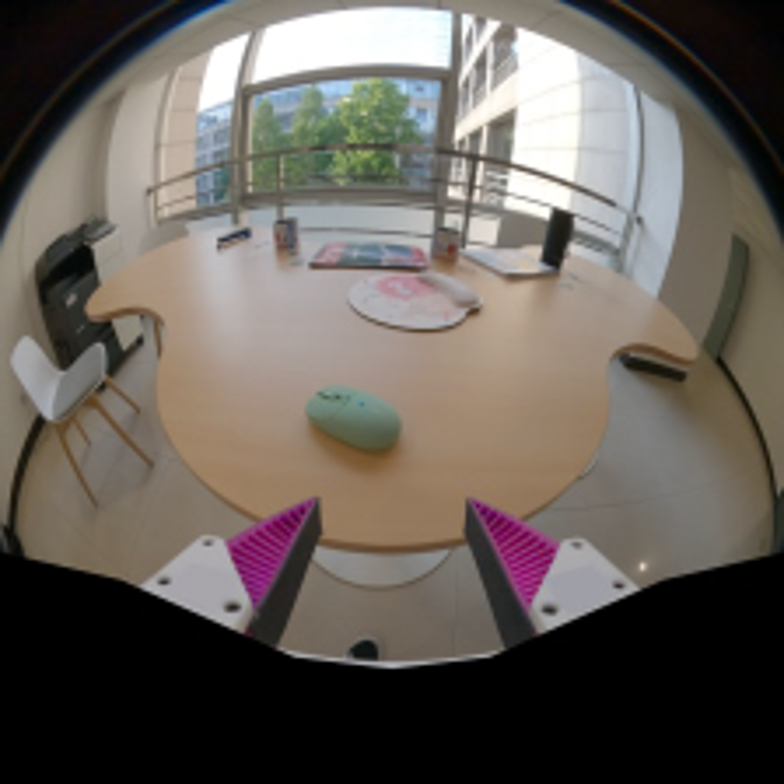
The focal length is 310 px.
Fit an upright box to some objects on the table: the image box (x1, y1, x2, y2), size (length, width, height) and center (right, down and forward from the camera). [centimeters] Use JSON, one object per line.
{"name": "green computer mouse", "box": [308, 385, 402, 452], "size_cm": [9.4, 4.8, 3.1], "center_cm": [-3.9, 2.9, 30.5]}

